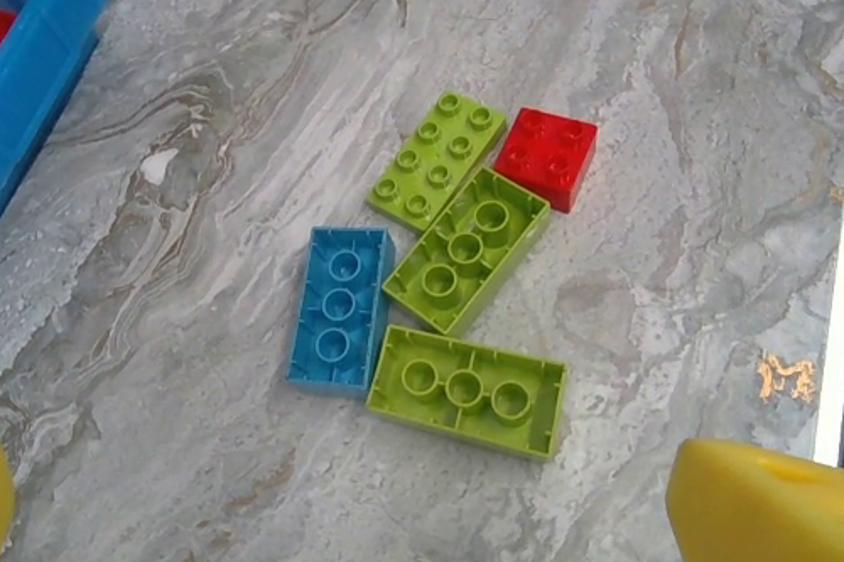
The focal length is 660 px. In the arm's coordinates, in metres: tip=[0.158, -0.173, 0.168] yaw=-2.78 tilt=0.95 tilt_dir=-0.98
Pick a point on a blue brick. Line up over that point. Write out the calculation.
Blue brick: pixel (340, 306)
Going straight down, the gripper lands at: (475, 527)
Error right in the picture ≈ -0.042 m
Error up in the picture ≈ 0.080 m
Picture right, in the arm's axes = (cos(yaw), sin(yaw)) = (cos(-2.78), sin(-2.78)) = (-0.935, -0.354)
Picture up, in the arm's axes = (-sin(yaw), cos(yaw)) = (0.354, -0.935)
Move = error right × picture right + error up × picture up = -0.042 × (-0.935, -0.354) + 0.080 × (0.354, -0.935) = (0.068, -0.060) m
Target = tip + move = (0.158, -0.173) + (0.068, -0.060) = (0.226, -0.233) m
Distance to move = √(0.068² + (-0.060)²) = 0.091 m
Lined up to begin with (within 0.02 m)? 0.091 ≥ 0.02, so no
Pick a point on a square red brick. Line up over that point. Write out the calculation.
Square red brick: pixel (547, 149)
Going straight down, the gripper lands at: (475, 527)
Error right in the picture ≈ 0.044 m
Error up in the picture ≈ 0.136 m
Picture right, in the arm's axes = (cos(yaw), sin(yaw)) = (cos(-2.78), sin(-2.78)) = (-0.935, -0.354)
Picture up, in the arm's axes = (-sin(yaw), cos(yaw)) = (0.354, -0.935)
Move = error right × picture right + error up × picture up = 0.044 × (-0.935, -0.354) + 0.136 × (0.354, -0.935) = (0.007, -0.143) m
Target = tip + move = (0.158, -0.173) + (0.007, -0.143) = (0.165, -0.316) m
Distance to move = √(0.007² + (-0.143)²) = 0.143 m
Lined up to begin with (within 0.02 m)? 0.143 ≥ 0.02, so no
